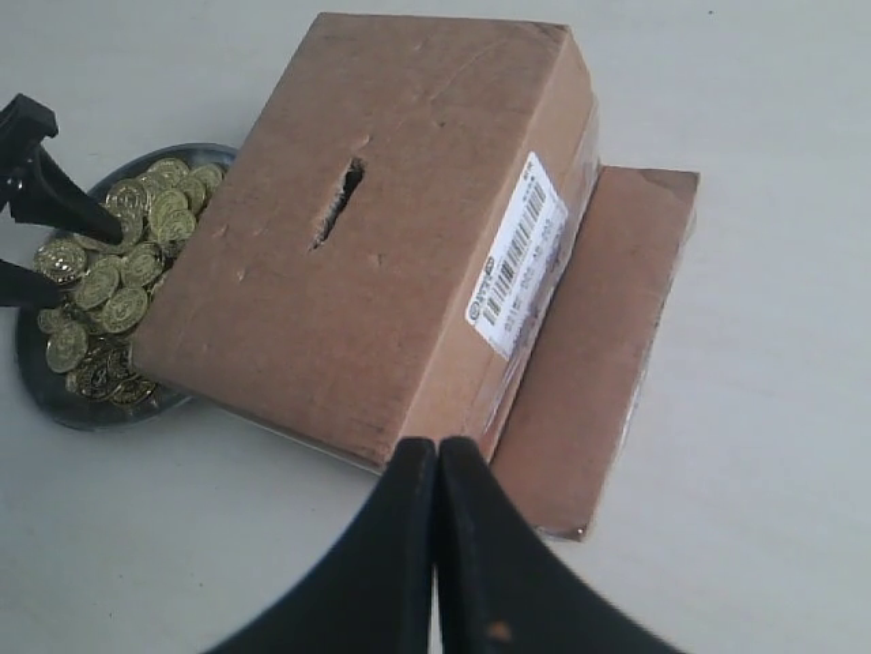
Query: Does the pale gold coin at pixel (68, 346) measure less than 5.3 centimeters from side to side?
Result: Yes
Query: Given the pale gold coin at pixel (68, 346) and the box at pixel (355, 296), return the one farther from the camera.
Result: The pale gold coin
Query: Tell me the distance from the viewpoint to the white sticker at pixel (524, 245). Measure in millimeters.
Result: 277 millimeters
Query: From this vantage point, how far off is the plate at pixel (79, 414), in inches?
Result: 15.8 inches
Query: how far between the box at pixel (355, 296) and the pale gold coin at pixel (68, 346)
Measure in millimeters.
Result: 266 millimeters
